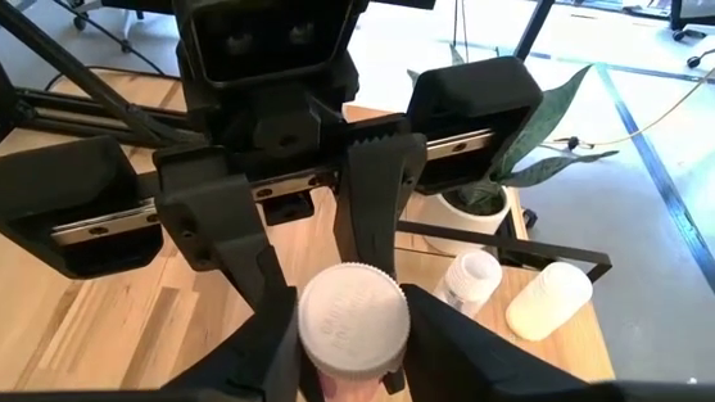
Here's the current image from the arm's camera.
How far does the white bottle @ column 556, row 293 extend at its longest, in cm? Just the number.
6.5
